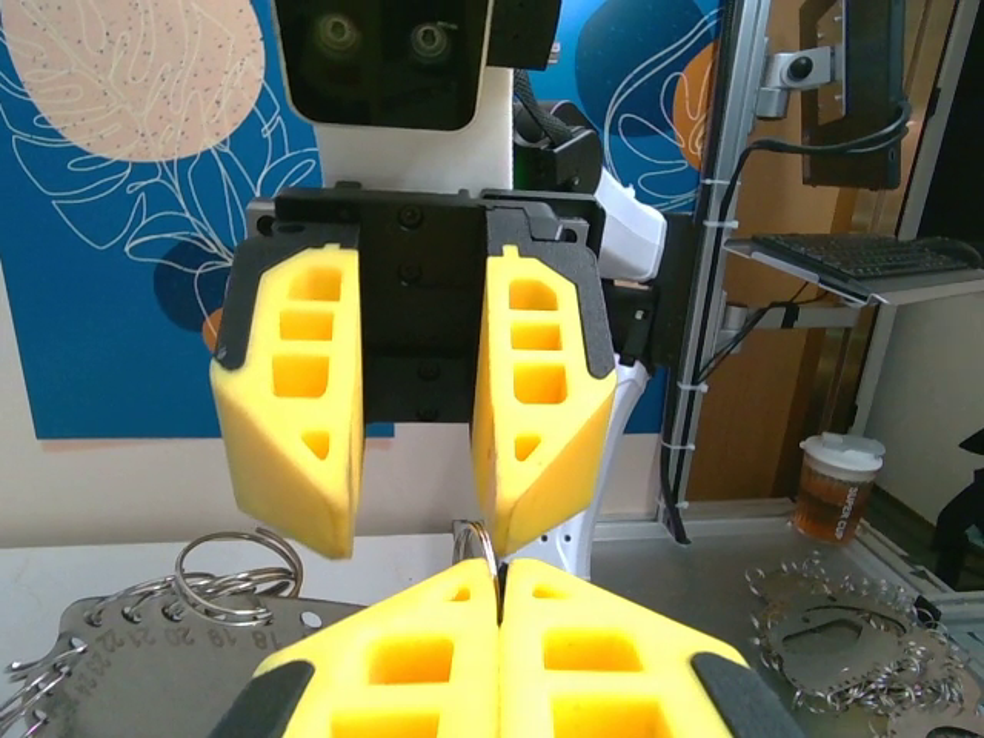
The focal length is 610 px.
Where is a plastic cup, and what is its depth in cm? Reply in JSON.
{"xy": [841, 465], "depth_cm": 75.6}
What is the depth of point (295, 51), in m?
0.129
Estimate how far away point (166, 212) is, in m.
0.646
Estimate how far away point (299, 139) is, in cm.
63.9
